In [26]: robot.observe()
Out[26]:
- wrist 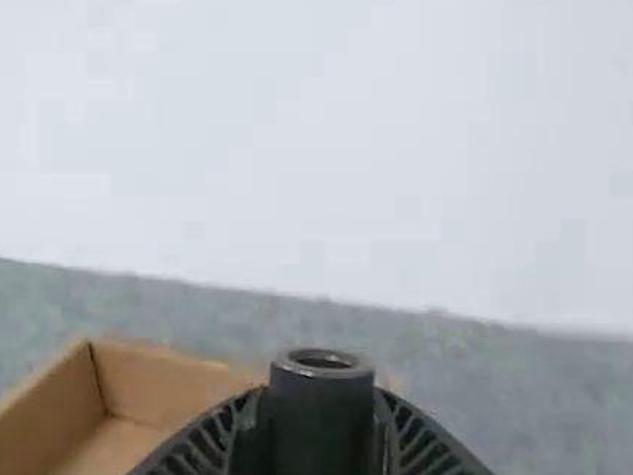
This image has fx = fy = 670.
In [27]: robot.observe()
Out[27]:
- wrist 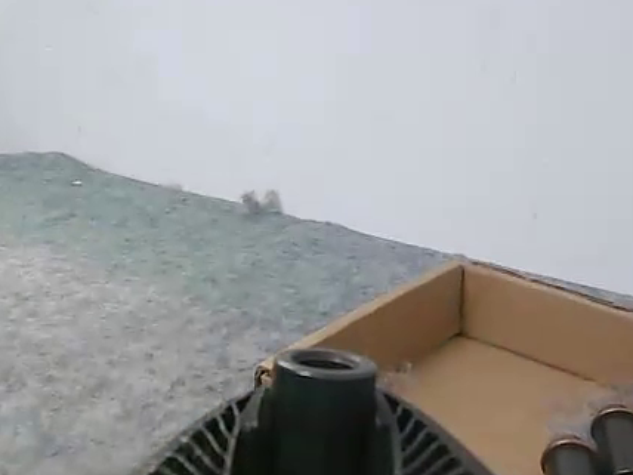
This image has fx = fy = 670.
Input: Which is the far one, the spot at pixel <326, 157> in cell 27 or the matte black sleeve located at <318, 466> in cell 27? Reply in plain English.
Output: For the spot at pixel <326, 157> in cell 27 versus the matte black sleeve located at <318, 466> in cell 27, the deeper object is the spot at pixel <326, 157> in cell 27.
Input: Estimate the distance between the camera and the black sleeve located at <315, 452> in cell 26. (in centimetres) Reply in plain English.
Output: From the lens, the black sleeve located at <315, 452> in cell 26 is about 11.4 centimetres away.
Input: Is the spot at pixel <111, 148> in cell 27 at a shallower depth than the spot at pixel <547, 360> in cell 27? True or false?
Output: false
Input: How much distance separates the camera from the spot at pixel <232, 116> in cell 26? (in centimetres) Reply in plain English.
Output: The distance between the camera and the spot at pixel <232, 116> in cell 26 comes out to 36.2 centimetres.
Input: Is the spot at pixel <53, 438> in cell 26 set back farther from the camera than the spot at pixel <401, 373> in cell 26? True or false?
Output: false
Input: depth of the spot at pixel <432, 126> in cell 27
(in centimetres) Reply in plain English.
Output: From where the picture was taken, the spot at pixel <432, 126> in cell 27 is about 45.6 centimetres away.
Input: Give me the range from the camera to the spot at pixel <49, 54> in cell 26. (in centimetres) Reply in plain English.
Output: The range from the camera to the spot at pixel <49, 54> in cell 26 is 37.2 centimetres.
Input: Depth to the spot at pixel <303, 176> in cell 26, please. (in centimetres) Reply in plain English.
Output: The distance between the lens and the spot at pixel <303, 176> in cell 26 is 36.8 centimetres.
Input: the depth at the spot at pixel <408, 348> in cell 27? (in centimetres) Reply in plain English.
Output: The distance from the camera to the spot at pixel <408, 348> in cell 27 is 31.3 centimetres.
